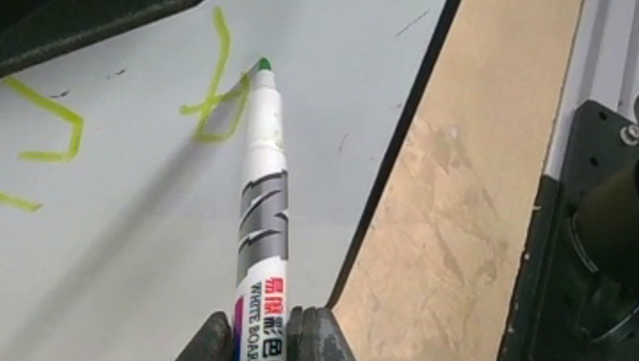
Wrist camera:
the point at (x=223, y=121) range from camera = 198 mm
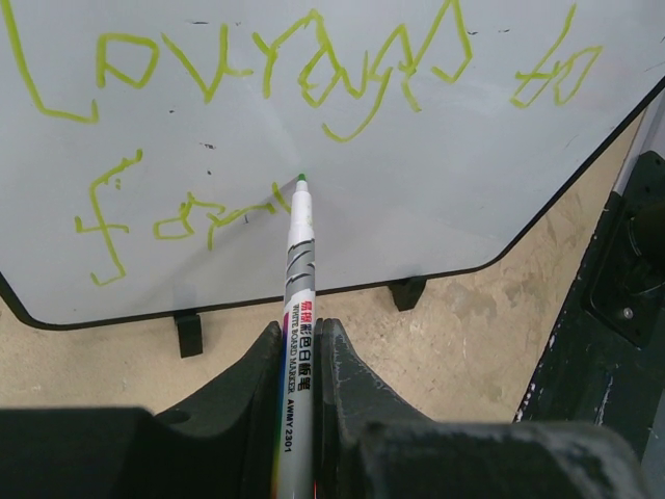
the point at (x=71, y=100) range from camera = 132 mm
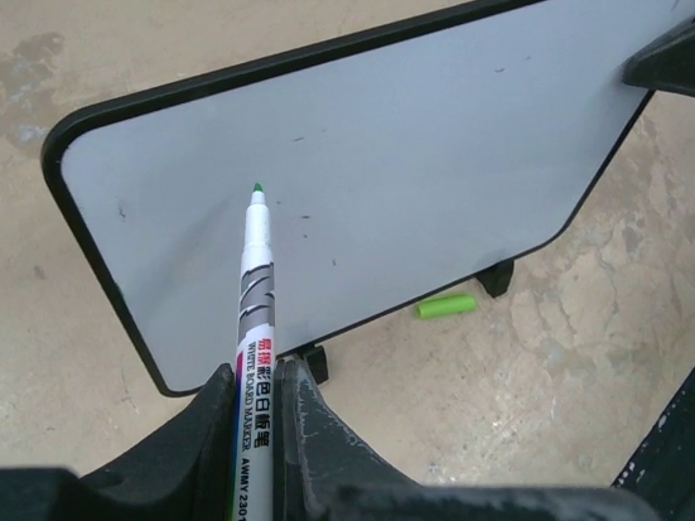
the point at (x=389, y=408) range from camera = 364 mm
